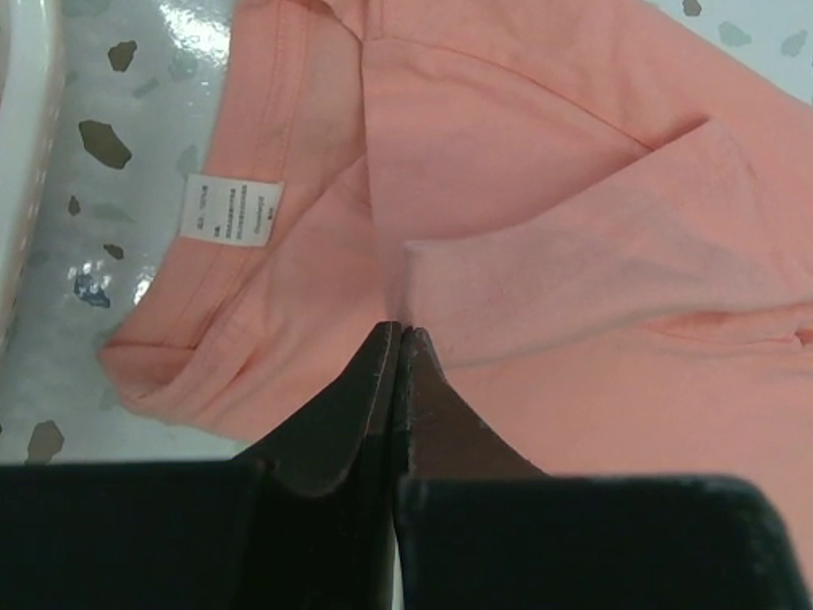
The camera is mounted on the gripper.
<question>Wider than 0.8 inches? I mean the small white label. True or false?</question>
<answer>true</answer>
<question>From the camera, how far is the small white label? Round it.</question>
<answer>around 9 inches</answer>
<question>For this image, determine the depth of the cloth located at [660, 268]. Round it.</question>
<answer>around 10 inches</answer>
